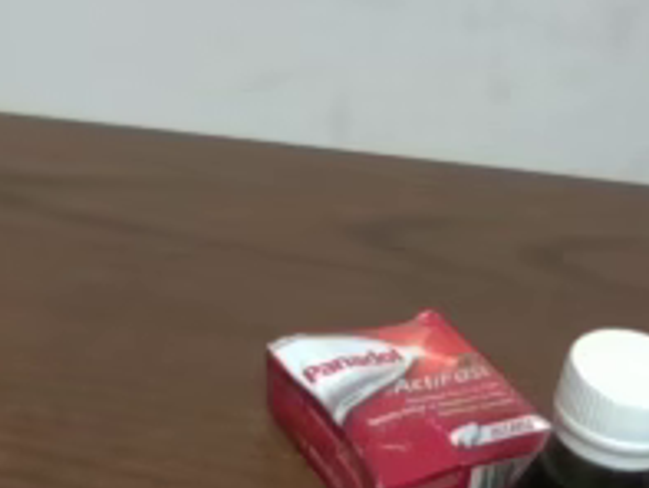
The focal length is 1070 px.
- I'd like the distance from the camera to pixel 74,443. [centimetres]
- Around 37.5 centimetres
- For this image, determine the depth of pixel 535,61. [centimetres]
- Around 58.4 centimetres
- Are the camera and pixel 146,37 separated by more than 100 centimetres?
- No
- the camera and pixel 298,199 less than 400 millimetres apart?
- No
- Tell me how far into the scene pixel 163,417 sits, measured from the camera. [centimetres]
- Around 39.3 centimetres
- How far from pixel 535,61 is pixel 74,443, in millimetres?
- Around 335 millimetres
